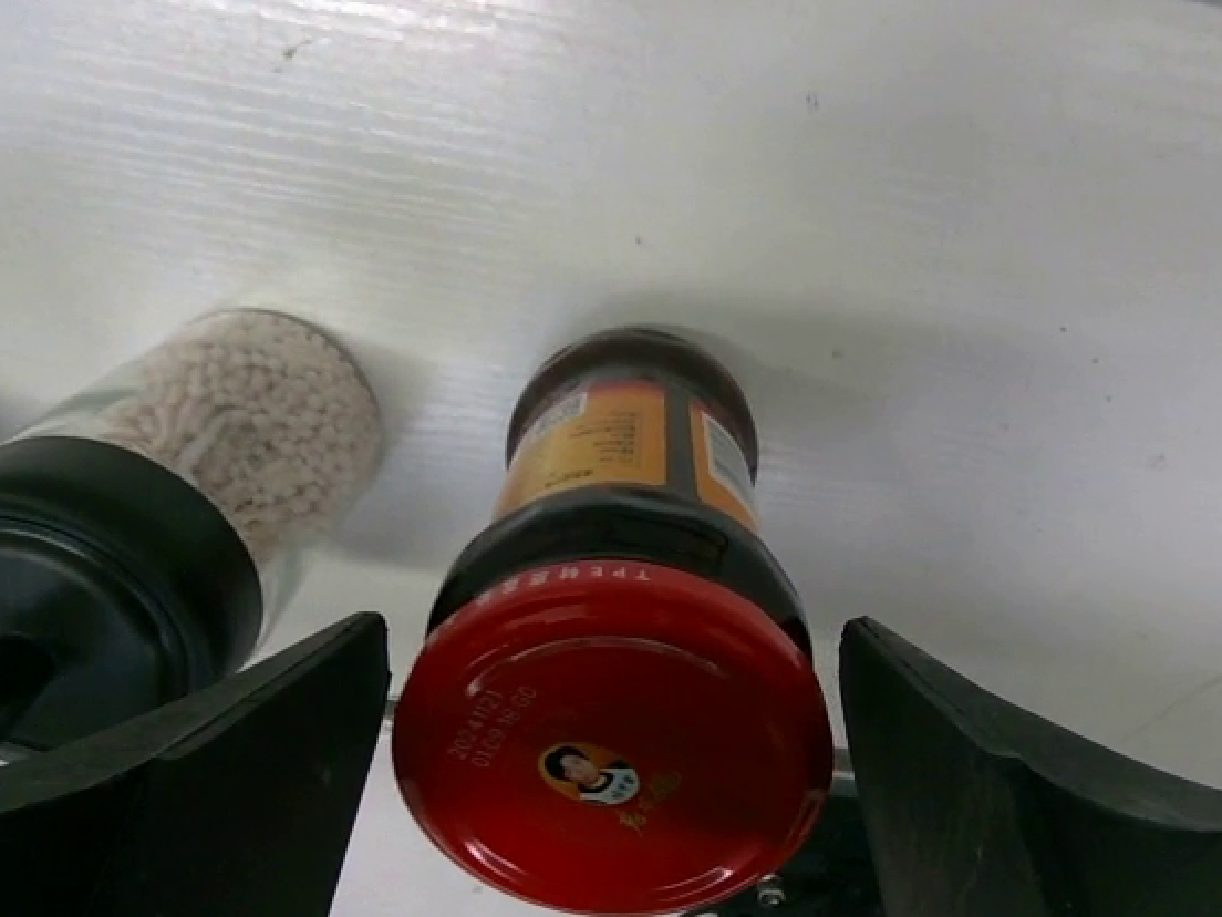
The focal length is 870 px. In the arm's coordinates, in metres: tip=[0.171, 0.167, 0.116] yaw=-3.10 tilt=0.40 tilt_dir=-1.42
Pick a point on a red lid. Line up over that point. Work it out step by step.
Red lid: at (616, 743)
Going straight down, the gripper lands at: (609, 636)
Offset right in the image: about 0.004 m
Offset up in the image: about 0.002 m
Image right, in the arm's axes = (cos(yaw), sin(yaw)) = (cos(-3.10), sin(-3.10)) = (-0.999, -0.042)
Image up, in the arm's axes = (-sin(yaw), cos(yaw)) = (0.042, -0.999)
Move = offset right * image right + offset up * image up = 0.004 * (-0.999, -0.042) + 0.002 * (0.042, -0.999) = (-0.004, -0.002) m
Target = tip + move = (0.171, 0.167) + (-0.004, -0.002) = (0.167, 0.165) m
Distance to move = sqrt((-0.004)^2 + (-0.002)^2) = 0.004 m
Lined up to begin with (within 0.02 m)? 0.004 < 0.02, so yes
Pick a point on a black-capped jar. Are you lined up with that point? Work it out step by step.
Black-capped jar: at (83, 581)
Going straight down, the gripper lands at: (609, 636)
Offset right in the image: about -0.086 m
Offset up in the image: about 0.013 m
Image right, in the arm's axes = (cos(yaw), sin(yaw)) = (cos(-3.10), sin(-3.10)) = (-0.999, -0.042)
Image up, in the arm's axes = (-sin(yaw), cos(yaw)) = (0.042, -0.999)
Move = offset right * image right + offset up * image up = -0.086 * (-0.999, -0.042) + 0.013 * (0.042, -0.999) = (0.086, -0.009) m
Target = tip + move = (0.171, 0.167) + (0.086, -0.009) = (0.257, 0.158) m
Distance to move = sqrt(0.086^2 + (-0.009)^2) = 0.086 m
Lined up (within 0.02 m)? 0.086 >= 0.02, so no
